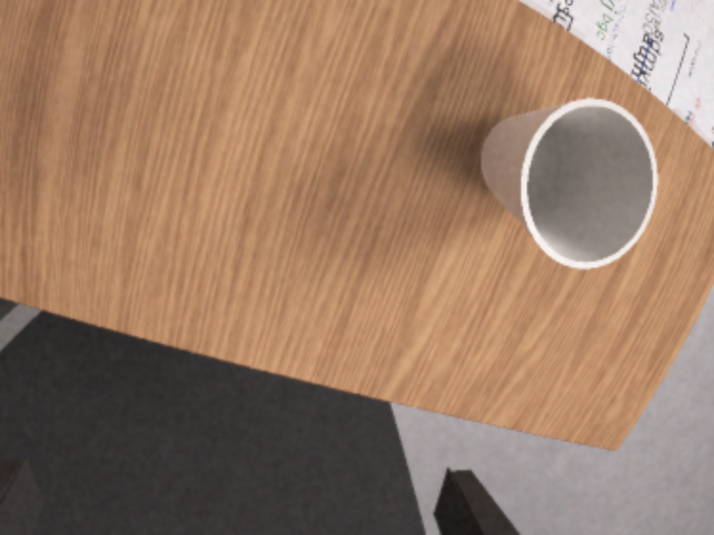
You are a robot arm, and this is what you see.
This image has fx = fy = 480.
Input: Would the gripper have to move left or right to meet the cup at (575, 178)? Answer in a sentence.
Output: To center on the cup at (575, 178), the arm must translate right.
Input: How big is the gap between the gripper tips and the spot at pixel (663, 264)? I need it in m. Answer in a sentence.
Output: Measured at the fingertips, my distance to the spot at pixel (663, 264) is 0.332 metres.
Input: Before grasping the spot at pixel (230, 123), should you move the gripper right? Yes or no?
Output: no
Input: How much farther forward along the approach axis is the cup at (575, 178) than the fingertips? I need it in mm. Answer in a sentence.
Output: In the pointing direction, the distance still to close between the jaws and the cup at (575, 178) is 154 millimetres.
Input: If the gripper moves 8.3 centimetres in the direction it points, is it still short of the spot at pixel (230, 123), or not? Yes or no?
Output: yes
